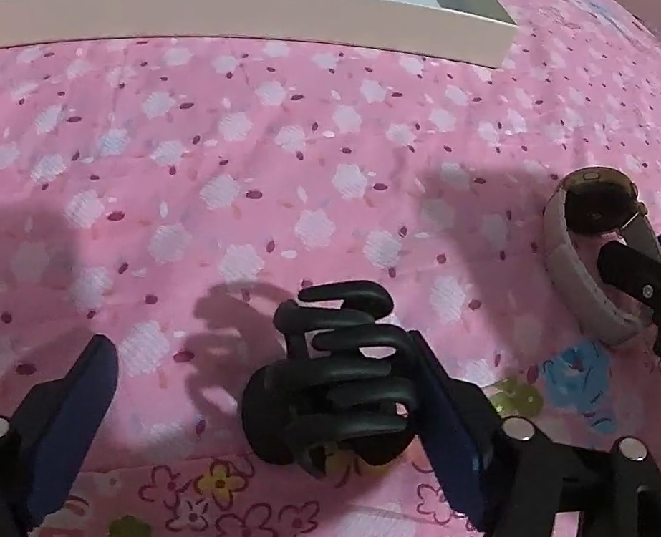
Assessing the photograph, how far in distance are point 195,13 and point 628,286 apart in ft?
0.81

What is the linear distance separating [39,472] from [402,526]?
0.10 metres

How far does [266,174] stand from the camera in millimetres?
168

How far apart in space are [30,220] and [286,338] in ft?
0.36

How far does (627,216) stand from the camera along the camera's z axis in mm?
175

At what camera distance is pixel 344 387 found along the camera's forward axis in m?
0.10

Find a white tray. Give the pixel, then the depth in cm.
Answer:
[240, 18], 20.0 cm

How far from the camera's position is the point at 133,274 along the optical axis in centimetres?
13.6

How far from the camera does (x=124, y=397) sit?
117mm

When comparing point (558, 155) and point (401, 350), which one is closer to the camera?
point (401, 350)

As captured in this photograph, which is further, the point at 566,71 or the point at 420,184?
the point at 566,71

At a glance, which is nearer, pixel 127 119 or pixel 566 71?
pixel 127 119

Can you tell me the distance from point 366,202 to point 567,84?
0.20 meters

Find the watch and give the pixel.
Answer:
(584,258)

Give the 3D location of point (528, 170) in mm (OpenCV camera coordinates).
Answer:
(101, -46, 205)

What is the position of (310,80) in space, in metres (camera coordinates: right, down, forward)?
(-0.008, -0.091, 0.202)

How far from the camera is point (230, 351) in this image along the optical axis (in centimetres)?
13.2

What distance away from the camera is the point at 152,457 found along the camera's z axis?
0.364ft

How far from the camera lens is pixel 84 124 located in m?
0.16

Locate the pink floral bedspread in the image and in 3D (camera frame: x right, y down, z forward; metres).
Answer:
(182, 172), at (-0.056, -0.037, 0.161)
